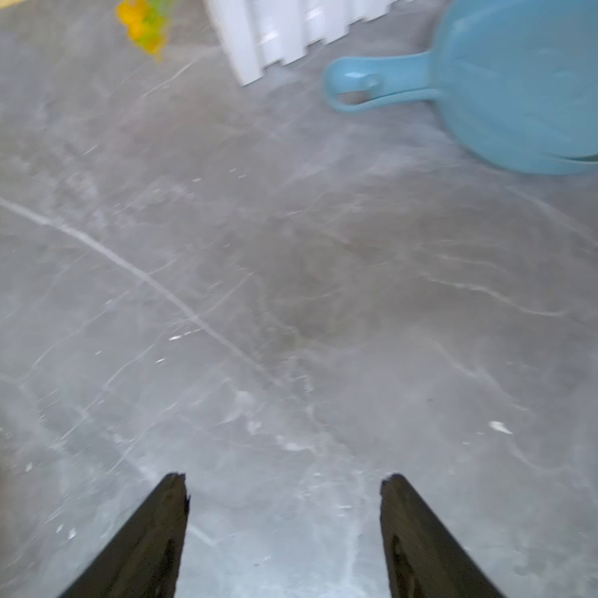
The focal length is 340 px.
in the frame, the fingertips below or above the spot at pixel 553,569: above
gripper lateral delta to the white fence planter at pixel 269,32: 0.8 centimetres left
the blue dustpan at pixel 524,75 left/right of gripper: right
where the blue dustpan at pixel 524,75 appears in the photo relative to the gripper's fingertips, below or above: above
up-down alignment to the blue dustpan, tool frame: 11.4 centimetres up
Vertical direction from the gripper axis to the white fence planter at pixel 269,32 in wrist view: up
